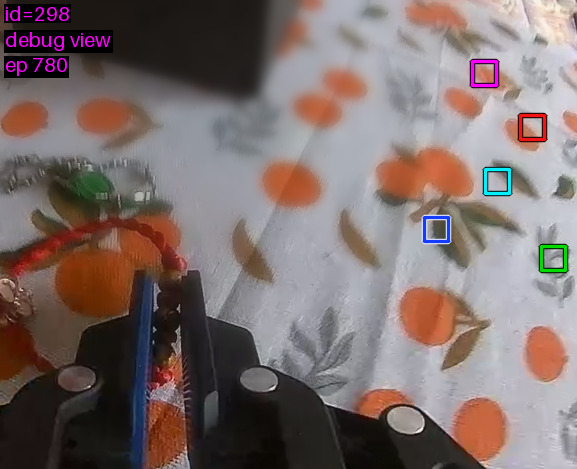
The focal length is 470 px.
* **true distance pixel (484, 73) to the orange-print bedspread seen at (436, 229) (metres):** 0.120
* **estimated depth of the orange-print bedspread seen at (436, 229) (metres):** 0.171
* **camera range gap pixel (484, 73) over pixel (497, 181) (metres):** 0.045
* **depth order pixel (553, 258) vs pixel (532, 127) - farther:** pixel (532, 127)
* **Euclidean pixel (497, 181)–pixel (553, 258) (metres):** 0.042
